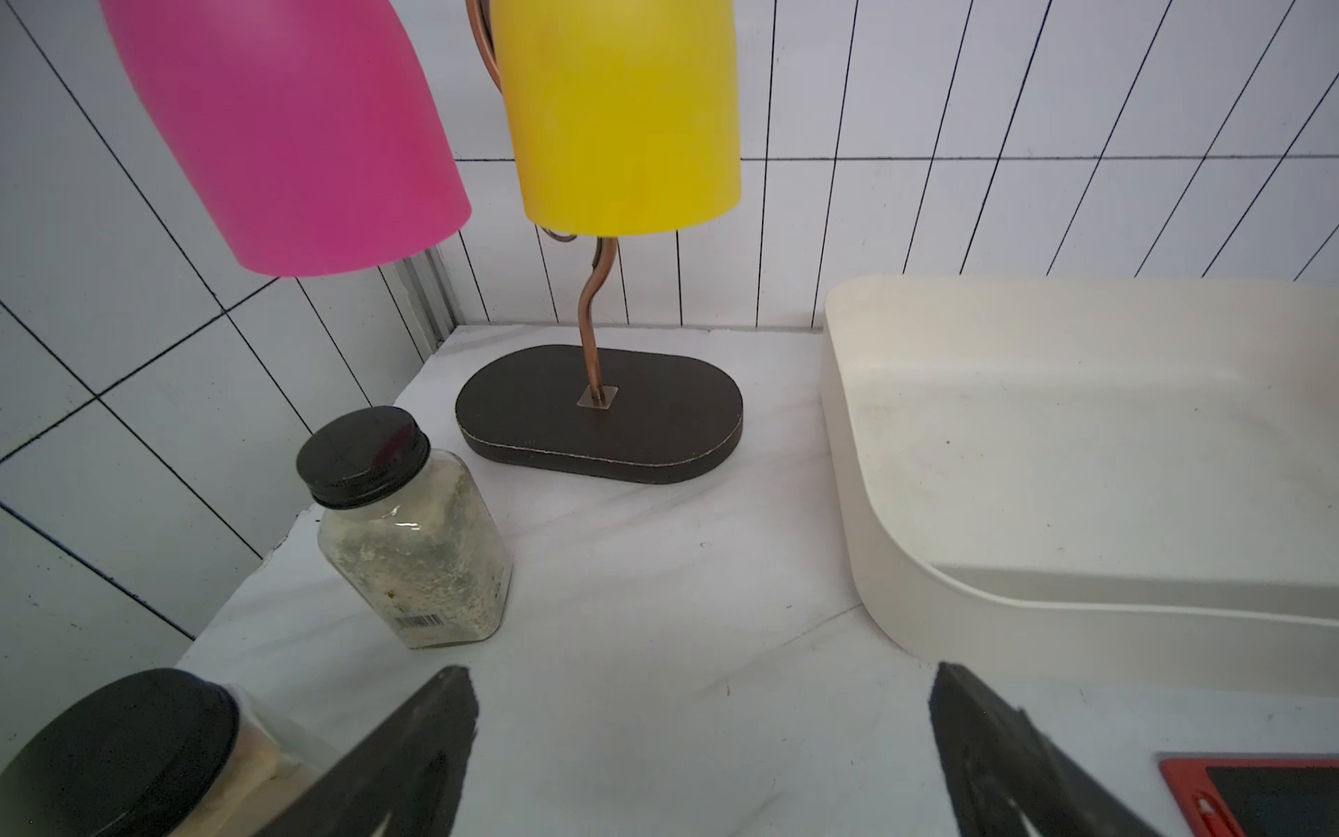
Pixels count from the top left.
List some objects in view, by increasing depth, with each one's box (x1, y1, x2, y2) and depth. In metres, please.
lamp with colorful shades: [456, 0, 743, 483], 0.137 m
glass jar with black lid: [297, 407, 512, 648], 0.185 m
white plastic tray: [822, 277, 1339, 694], 0.288 m

